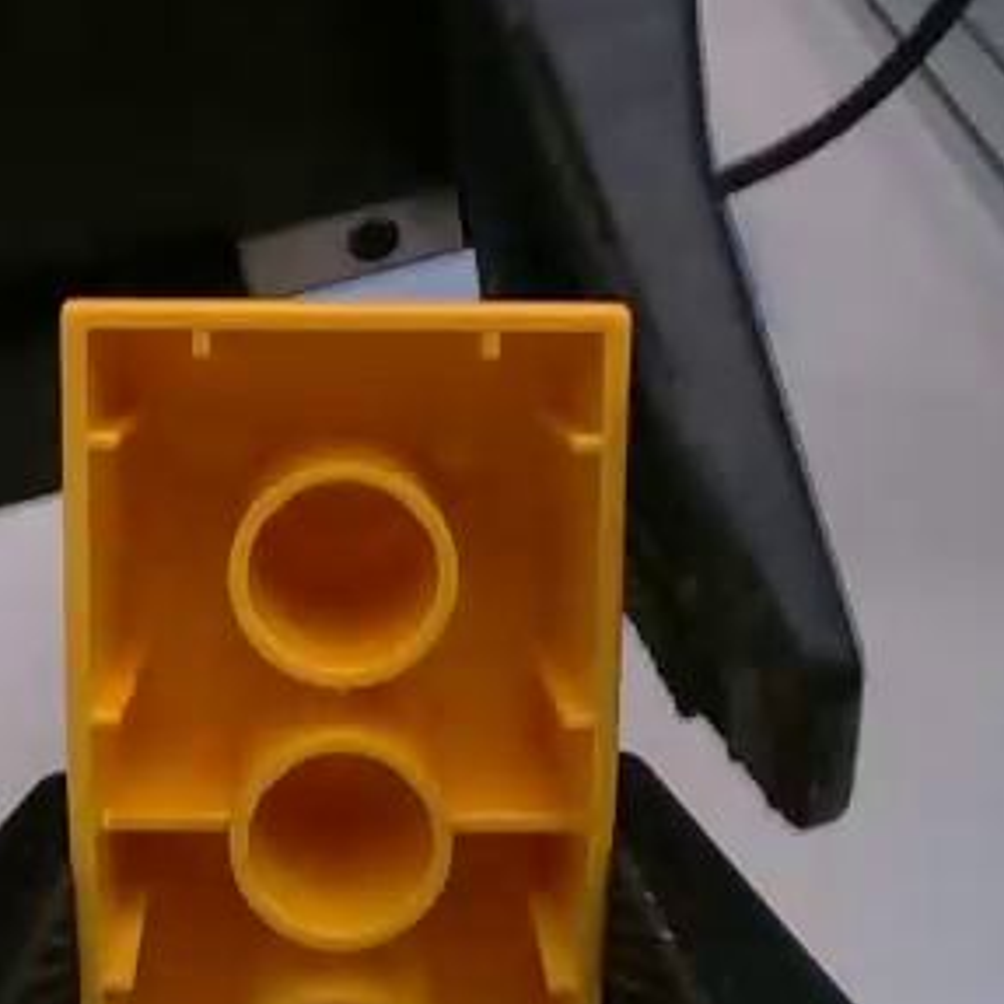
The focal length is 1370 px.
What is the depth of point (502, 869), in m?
0.084
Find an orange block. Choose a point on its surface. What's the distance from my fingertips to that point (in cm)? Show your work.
Where the fingertips would meet: pixel (341, 841), depth ≈ 9.5 cm
Orange block: pixel (348, 515), depth ≈ 8.5 cm
Ahead = object depth − fingertip depth = 8.5 − 9.5 = -1.0 cm
Right of the fingertips ≈ 0.0 cm
Down from the fingertips ≈ -2.4 cm
Total distance = √(ahead² + right² + down²) = √((-1.0)² + 0.0² + (-2.4)²) = 2.6 cm
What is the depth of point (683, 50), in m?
0.088
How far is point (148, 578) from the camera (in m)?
0.084
